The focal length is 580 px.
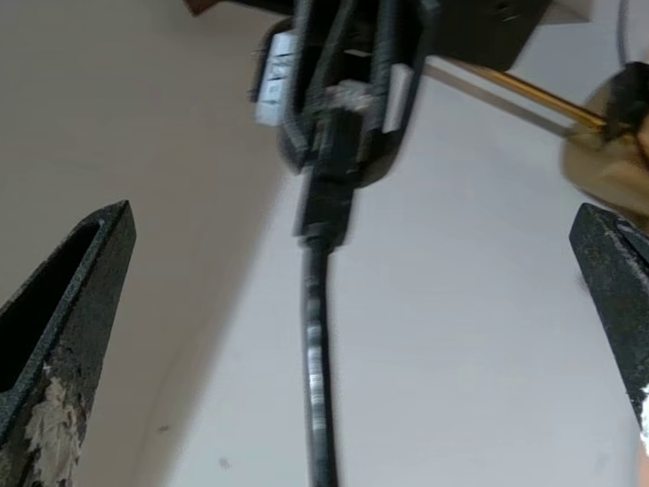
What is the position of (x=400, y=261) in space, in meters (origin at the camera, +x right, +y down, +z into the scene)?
(0.060, 0.014, 0.470)

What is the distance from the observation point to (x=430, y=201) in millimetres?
503

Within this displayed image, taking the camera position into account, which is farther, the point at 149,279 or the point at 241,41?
the point at 241,41

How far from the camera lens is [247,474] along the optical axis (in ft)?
1.18

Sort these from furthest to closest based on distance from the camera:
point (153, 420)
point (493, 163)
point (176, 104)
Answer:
1. point (493, 163)
2. point (176, 104)
3. point (153, 420)

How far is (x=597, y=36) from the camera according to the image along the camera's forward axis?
2.193 feet

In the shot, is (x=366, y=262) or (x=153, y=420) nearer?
(x=153, y=420)

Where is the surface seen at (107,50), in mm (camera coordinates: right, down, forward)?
(-161, -143, 421)

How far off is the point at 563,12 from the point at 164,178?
510mm

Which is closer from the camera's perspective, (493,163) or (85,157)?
(85,157)

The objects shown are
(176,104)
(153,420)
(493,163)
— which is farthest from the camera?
(493,163)

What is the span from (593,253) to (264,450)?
0.30 m

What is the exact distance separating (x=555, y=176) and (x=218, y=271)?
0.35 m

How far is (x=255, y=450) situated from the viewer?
367mm

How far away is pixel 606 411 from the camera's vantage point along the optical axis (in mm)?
494

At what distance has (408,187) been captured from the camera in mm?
499

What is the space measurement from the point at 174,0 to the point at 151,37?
4.4cm

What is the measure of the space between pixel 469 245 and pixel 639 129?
17.5 cm

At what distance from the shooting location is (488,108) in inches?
22.40

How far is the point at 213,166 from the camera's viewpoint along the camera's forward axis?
42.1 centimetres

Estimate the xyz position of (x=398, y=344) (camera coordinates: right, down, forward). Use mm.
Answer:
(55, 77, 443)

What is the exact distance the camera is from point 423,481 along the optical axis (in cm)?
41.1

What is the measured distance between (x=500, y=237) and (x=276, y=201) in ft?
0.70
